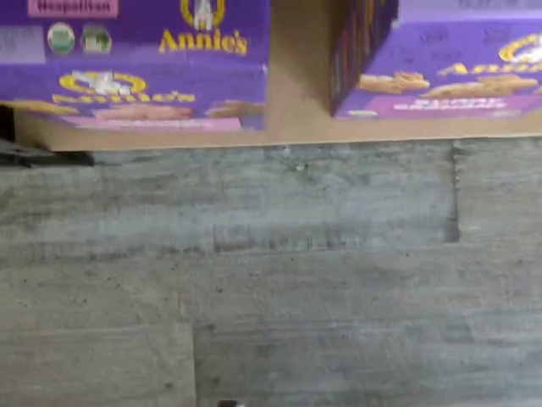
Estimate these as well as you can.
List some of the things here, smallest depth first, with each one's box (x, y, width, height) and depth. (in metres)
1. purple snack box: [0, 0, 270, 131], 0.188 m
2. purple snack box: [331, 0, 211, 120], 0.229 m
3. cardboard tray: [15, 0, 527, 151], 0.385 m

